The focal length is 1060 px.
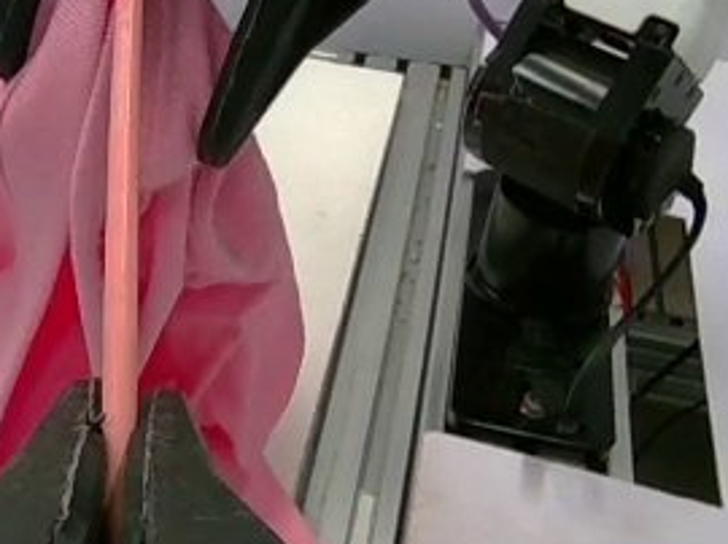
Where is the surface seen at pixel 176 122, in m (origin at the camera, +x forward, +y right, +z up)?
(0.187, -0.033, 0.027)

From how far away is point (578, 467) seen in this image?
47.2 centimetres

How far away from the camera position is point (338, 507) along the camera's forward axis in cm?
43.2

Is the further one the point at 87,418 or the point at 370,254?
the point at 370,254

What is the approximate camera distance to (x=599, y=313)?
0.528 metres

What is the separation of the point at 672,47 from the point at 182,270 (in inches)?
11.24

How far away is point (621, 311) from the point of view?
554 mm

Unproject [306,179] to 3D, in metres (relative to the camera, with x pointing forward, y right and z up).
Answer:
(0.609, -0.034, 0.053)

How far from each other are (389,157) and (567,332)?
0.176m

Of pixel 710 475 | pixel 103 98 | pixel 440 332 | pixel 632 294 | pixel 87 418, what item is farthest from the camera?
pixel 632 294

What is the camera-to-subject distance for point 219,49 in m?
0.193

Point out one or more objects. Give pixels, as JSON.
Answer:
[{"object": "thin pink wire hanger", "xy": [125, 176]}]

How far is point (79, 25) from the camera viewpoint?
0.175m

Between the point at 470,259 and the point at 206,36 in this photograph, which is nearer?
the point at 206,36

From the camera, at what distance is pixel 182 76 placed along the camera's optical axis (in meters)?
0.186

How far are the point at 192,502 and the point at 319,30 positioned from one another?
4.49 inches

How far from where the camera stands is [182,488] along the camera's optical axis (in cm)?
10.2

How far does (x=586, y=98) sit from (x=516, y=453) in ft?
0.493
